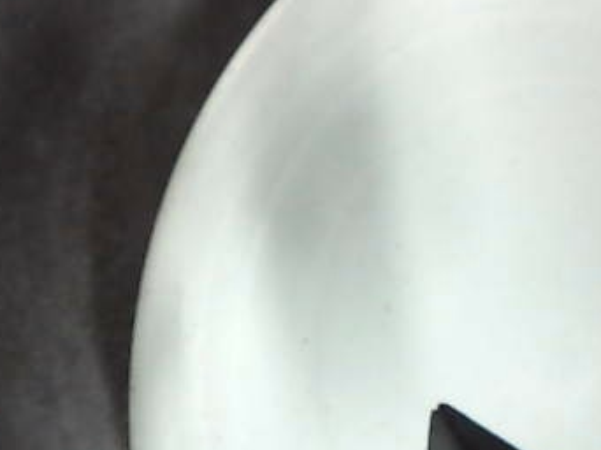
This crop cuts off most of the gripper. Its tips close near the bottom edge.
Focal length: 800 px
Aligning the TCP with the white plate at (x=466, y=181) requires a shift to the right.
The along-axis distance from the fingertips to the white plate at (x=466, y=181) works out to 6 centimeters.
